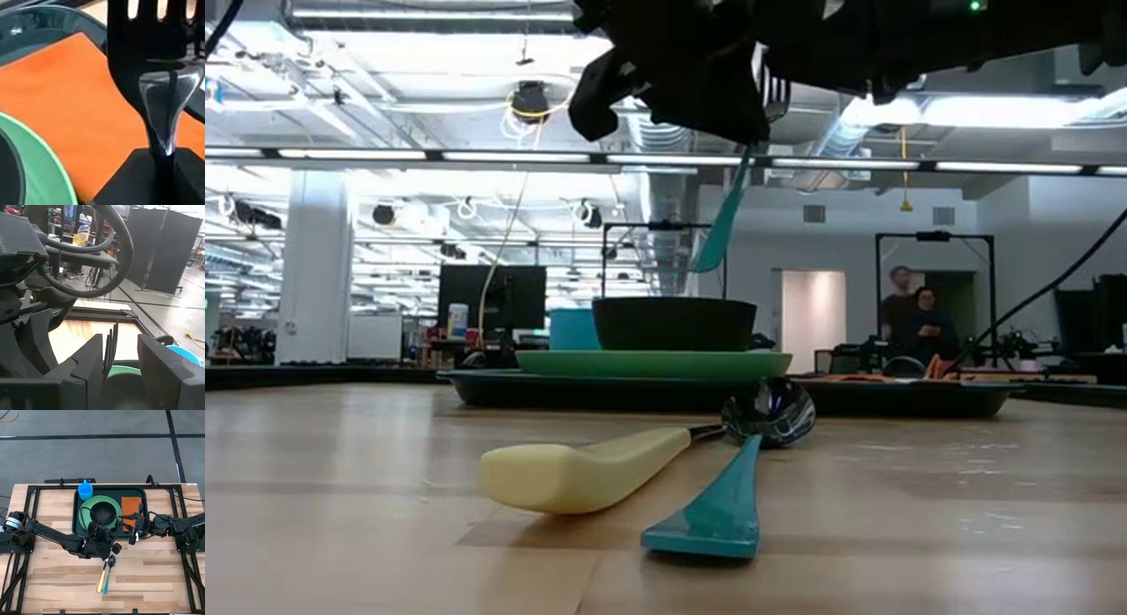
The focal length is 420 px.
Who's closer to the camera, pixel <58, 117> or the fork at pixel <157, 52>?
the fork at pixel <157, 52>

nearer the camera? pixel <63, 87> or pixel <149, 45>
pixel <149, 45>

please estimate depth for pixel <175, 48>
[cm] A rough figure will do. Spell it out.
ten centimetres

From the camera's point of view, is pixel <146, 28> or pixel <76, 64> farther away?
pixel <76, 64>

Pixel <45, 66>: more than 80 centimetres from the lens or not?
no

